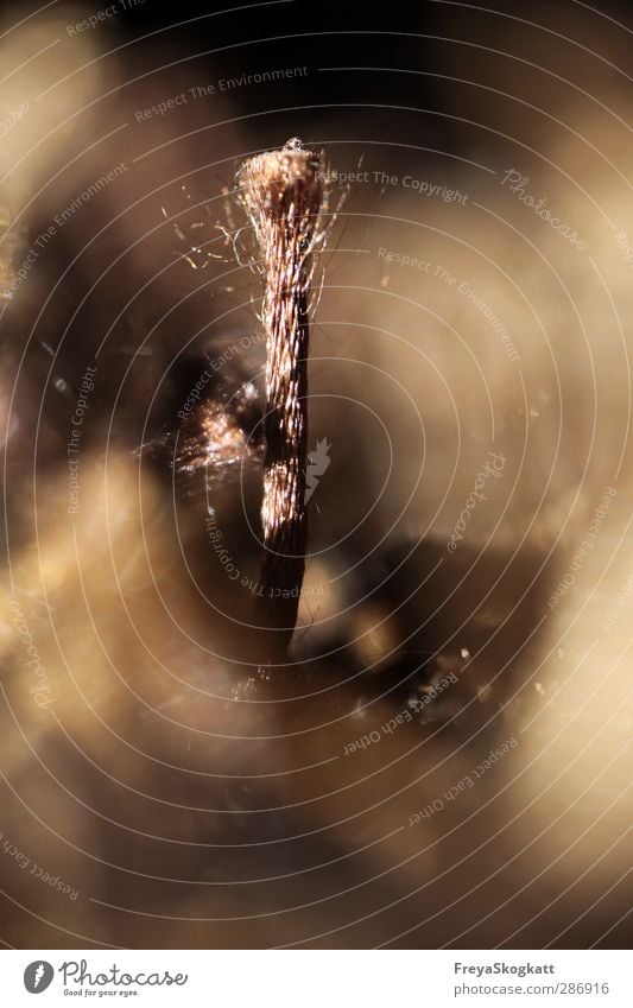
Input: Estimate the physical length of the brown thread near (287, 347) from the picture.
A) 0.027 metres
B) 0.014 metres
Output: B
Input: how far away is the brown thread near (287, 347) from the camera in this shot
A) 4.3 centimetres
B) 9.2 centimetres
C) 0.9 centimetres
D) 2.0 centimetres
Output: D
